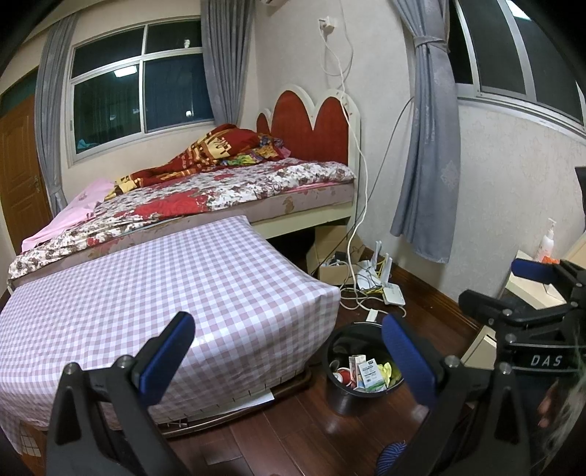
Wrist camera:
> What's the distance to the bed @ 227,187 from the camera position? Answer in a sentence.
The range from the camera to the bed @ 227,187 is 93.5 centimeters.
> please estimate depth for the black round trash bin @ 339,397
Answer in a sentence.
Measured from the camera, the black round trash bin @ 339,397 is 49.8 centimeters away.
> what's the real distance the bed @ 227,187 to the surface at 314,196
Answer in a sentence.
The 3D distance between the bed @ 227,187 and the surface at 314,196 comes to 42.2 centimeters.
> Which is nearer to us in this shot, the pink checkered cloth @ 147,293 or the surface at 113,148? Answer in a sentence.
When the pink checkered cloth @ 147,293 and the surface at 113,148 are compared by distance to the camera, the closer is the pink checkered cloth @ 147,293.
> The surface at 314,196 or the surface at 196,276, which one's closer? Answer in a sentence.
Of the surface at 196,276 and the surface at 314,196, the camera is closer to the surface at 196,276.
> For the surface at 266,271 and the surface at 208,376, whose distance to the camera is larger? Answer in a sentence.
Of the surface at 266,271 and the surface at 208,376, the one with the larger depth is the surface at 266,271.
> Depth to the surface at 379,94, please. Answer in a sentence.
The surface at 379,94 lies at roughly 86.3 centimeters from the camera.
